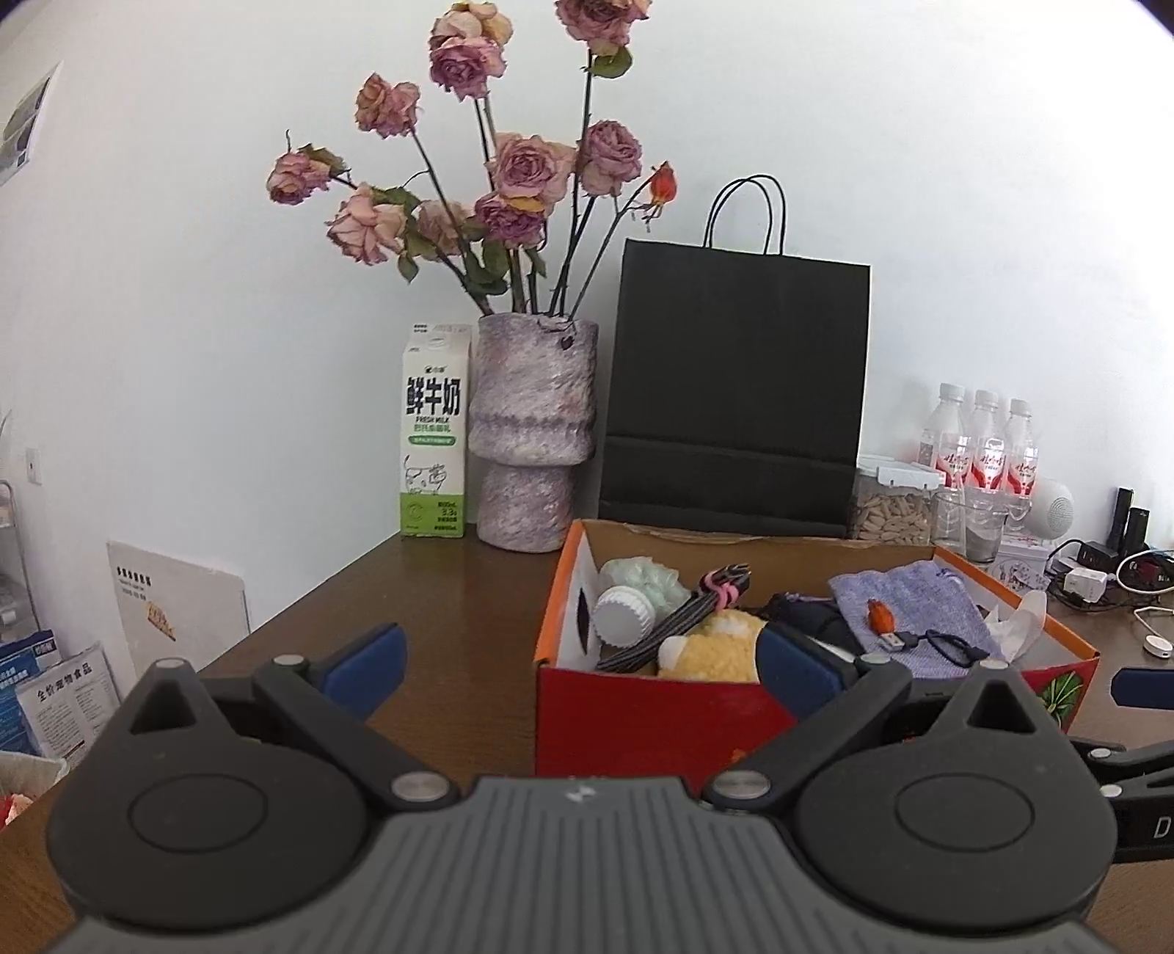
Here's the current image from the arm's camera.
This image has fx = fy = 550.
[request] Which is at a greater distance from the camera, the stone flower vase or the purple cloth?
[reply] the stone flower vase
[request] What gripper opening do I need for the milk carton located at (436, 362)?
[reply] 0.071 m
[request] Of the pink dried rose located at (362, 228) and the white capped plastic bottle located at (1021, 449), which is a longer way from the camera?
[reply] the white capped plastic bottle
